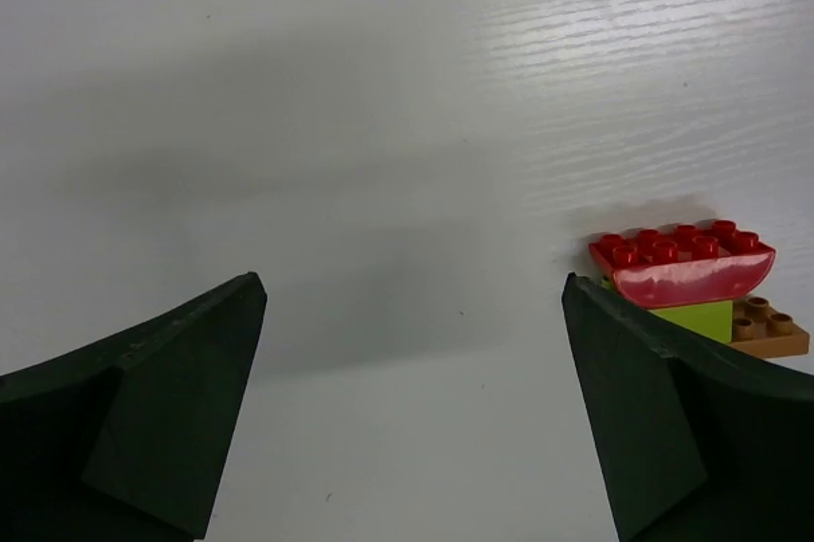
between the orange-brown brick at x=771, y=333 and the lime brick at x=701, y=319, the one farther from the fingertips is the orange-brown brick.
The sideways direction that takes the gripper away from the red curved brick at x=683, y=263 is left.
